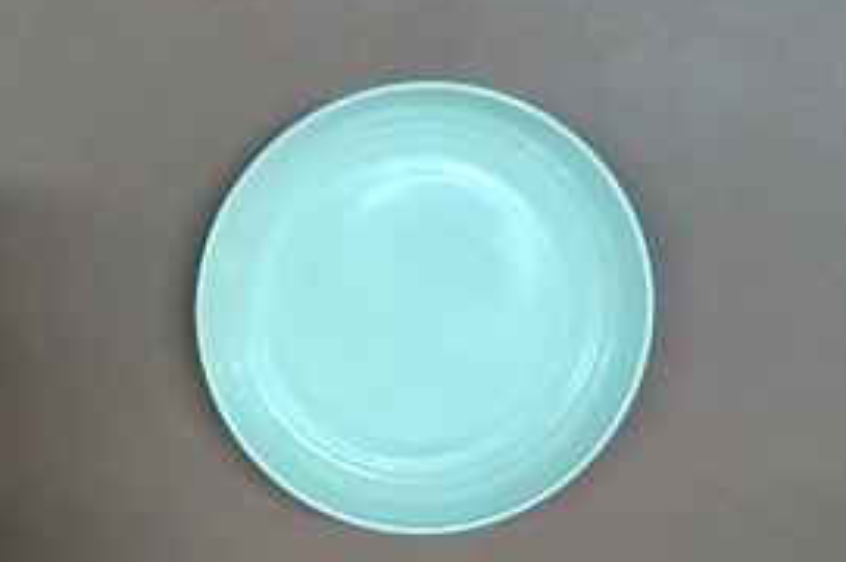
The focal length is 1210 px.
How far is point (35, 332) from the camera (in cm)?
55.5
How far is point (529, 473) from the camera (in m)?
0.55
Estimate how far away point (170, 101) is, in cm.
54.0
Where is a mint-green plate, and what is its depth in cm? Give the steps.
Position in the image: (426, 273)
Edges: (198, 307), (650, 307)
Size in the image = 650 - 198 = 452 px
True size: about 19.9 cm
Distance from the camera = focal length * true size / size in the image = 1210 * 19.9 / 452 = 53.3 cm
